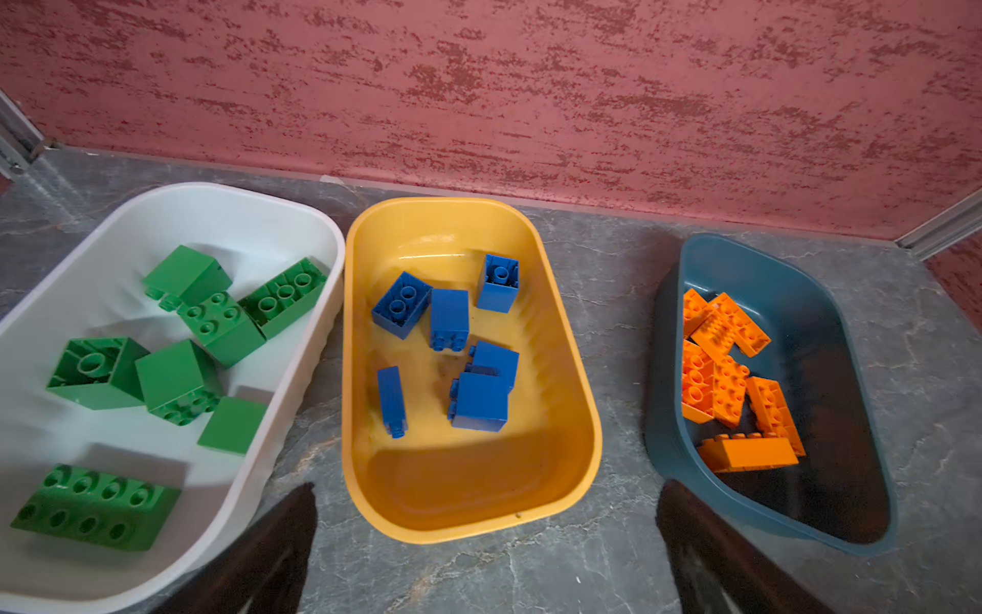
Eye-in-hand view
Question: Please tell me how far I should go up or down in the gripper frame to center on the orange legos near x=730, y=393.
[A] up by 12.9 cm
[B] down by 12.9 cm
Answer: [B]

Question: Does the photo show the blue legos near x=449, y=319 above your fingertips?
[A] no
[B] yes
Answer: [B]

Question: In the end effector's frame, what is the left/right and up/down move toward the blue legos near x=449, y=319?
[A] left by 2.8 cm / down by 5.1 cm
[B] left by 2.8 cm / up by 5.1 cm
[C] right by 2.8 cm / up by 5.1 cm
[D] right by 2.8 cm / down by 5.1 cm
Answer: [A]

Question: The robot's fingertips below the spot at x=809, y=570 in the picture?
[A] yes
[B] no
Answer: [B]

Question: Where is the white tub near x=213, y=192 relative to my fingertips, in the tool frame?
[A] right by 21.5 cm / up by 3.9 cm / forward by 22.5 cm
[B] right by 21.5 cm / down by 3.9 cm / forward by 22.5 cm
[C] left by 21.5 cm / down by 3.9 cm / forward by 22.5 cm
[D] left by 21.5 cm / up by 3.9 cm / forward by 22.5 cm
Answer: [D]

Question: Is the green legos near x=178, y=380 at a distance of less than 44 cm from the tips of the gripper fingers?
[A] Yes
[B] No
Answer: [A]

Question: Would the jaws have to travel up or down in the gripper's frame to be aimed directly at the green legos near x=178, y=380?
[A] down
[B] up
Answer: [A]

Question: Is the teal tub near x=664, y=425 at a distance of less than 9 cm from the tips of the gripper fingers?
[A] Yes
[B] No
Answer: [B]

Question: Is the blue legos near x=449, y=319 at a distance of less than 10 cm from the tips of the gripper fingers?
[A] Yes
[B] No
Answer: [B]

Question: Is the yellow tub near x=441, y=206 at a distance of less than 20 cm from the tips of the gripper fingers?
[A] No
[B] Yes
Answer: [A]

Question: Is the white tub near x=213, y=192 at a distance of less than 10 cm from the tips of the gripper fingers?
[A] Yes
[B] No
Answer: [B]

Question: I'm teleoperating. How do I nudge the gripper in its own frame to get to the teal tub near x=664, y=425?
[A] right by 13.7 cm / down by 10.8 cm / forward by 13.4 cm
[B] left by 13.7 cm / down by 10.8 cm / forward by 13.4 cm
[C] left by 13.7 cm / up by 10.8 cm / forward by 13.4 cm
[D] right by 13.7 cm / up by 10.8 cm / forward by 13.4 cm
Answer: [A]

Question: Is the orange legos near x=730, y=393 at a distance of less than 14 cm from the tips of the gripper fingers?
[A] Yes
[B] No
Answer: [B]

